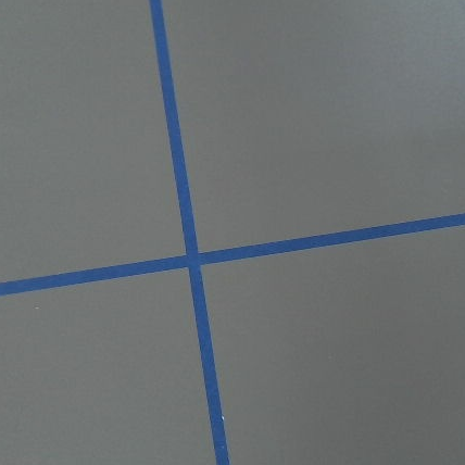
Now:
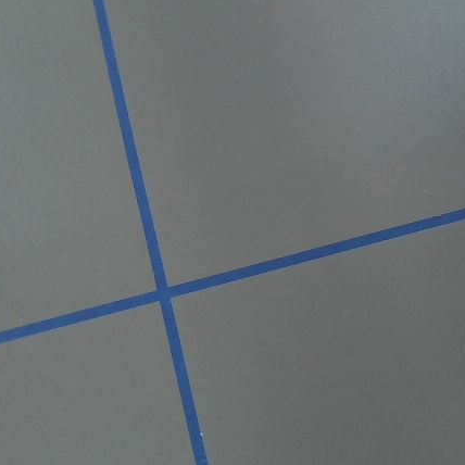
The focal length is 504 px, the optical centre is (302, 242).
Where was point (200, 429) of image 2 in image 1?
[220, 411]
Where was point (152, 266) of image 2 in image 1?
[183, 229]
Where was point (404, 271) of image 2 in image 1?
[452, 263]
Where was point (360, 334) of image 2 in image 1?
[400, 325]
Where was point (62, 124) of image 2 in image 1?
[96, 60]
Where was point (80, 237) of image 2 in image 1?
[106, 188]
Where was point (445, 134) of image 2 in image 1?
out of view
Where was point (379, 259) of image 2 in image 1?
[427, 248]
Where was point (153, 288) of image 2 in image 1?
[182, 253]
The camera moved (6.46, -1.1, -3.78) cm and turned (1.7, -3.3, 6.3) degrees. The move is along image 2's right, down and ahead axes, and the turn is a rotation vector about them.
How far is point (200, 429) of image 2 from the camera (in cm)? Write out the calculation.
Match in image 1: (220, 411)
Lens distortion: small
With the camera's turn undone = (220, 411) rotated by (-1.7, 3.3, -6.3) degrees = (269, 433)
Parallax in x = 269 - 200 = 69 px
Pixels from centre = 269 - 302 = -33 px
Depth = (focal length × move right - pixels from centre × move ahead) / parallax = (504 × 6.46 - (-33) × (-3.78)) / 69 = (3255.84 - 124.74) / 69 = 3131.1 / 69 = 45.4 cm
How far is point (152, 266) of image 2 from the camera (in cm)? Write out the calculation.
Match in image 1: (183, 229)
Lens distortion: small
With the camera's turn undone = (183, 229) rotated by (-1.7, 3.3, -6.3) degrees = (213, 255)
Parallax in x = 213 - 152 = 61 px
Pixels from centre = 213 - 302 = -89 px
Depth = (focal length × move right - pixels from centre × move ahead) / parallax = (504 × 6.46 - (-89) × (-3.78)) / 61 = (3255.84 - 336.42) / 61 = 2919.42 / 61 = 47.9 cm
